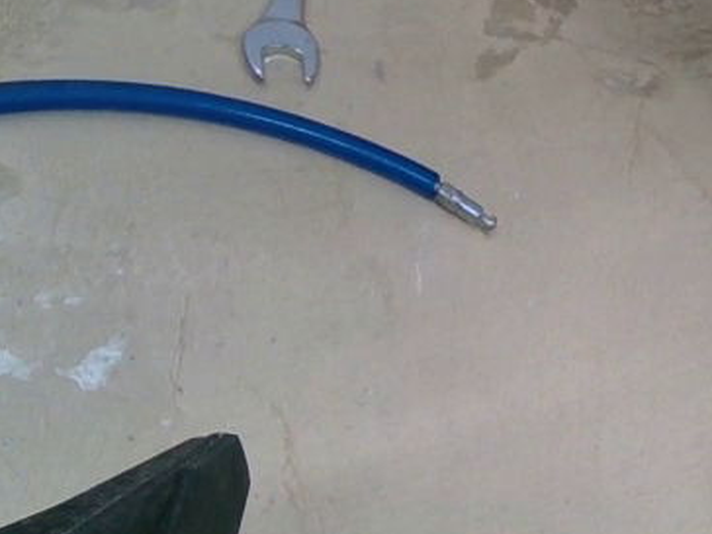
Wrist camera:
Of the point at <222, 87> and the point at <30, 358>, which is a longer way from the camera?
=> the point at <222, 87>
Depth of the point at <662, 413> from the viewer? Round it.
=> about 0.41 m
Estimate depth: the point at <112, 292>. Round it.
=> about 0.36 m
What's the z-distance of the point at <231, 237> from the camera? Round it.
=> about 0.38 m
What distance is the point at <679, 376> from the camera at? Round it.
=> about 0.42 m
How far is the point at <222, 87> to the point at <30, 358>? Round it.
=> about 0.14 m
